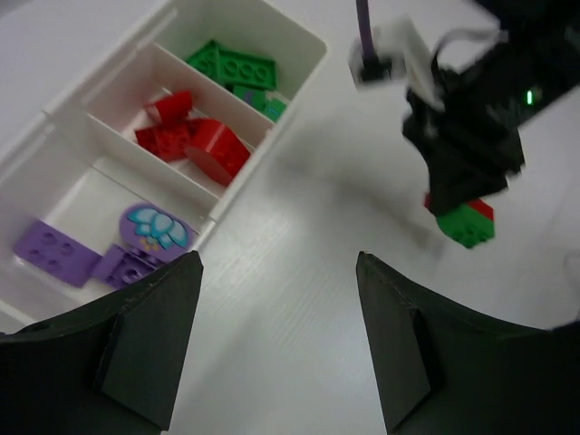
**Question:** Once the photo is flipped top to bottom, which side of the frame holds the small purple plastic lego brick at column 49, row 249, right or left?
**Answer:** left

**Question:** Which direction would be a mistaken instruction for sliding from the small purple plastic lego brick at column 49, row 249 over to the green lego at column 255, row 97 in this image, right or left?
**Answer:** left

